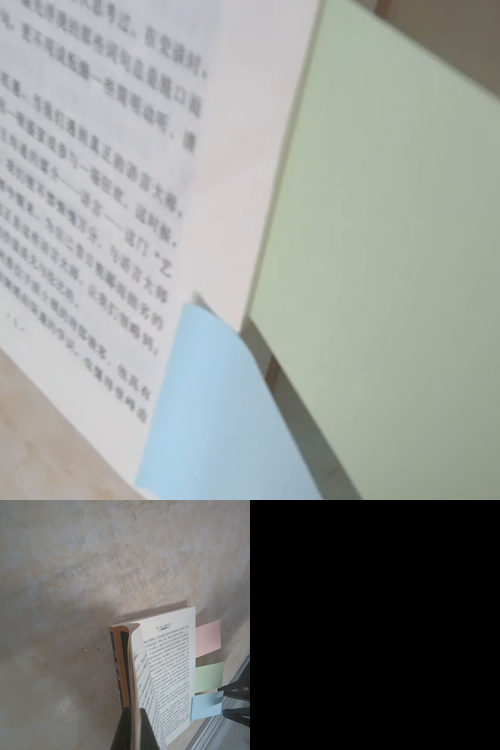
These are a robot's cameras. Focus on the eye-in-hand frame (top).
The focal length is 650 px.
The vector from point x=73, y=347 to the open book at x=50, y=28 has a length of 6.8 centimeters.
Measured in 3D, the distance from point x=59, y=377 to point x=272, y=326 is 8.3 centimeters.
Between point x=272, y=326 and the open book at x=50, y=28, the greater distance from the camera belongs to the open book at x=50, y=28.
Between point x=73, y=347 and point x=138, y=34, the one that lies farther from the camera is point x=73, y=347.
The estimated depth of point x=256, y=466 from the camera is 11.5 centimeters.
